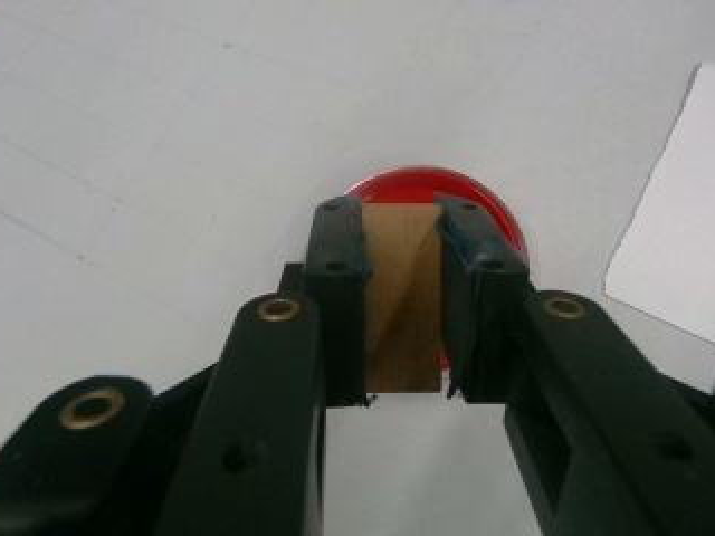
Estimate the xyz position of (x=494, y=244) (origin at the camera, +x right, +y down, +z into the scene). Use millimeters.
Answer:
(25, -4, 86)

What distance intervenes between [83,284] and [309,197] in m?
0.104

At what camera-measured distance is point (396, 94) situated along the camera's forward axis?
208 mm

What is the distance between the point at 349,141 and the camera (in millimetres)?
205

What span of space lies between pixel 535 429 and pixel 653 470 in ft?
0.092

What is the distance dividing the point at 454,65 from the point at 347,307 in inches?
6.50

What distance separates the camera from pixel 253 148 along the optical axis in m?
0.212

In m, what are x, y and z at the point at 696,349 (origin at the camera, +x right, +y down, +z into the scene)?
(0.114, 0.028, 0.159)

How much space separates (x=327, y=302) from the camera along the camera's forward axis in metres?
0.078

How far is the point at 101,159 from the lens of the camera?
225 millimetres

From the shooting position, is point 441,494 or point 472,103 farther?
point 472,103

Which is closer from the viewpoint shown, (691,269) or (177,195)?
(691,269)

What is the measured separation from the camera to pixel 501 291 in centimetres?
7.9

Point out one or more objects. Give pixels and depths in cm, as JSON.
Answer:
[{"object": "small wooden block", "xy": [403, 293], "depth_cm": 9.7}]

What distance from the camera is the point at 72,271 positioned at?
21.1 centimetres

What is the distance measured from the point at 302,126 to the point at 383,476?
145 mm

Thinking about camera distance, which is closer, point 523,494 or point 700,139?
point 523,494

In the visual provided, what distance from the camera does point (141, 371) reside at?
0.192m
